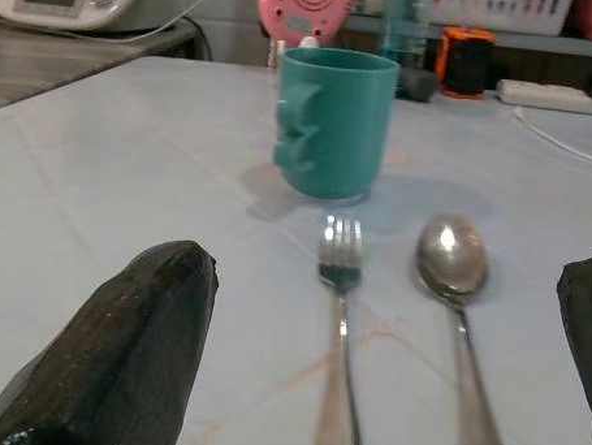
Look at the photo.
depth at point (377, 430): 0.193m
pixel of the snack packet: snack packet not found
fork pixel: (338, 351)
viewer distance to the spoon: 0.241m
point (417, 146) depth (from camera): 0.506m
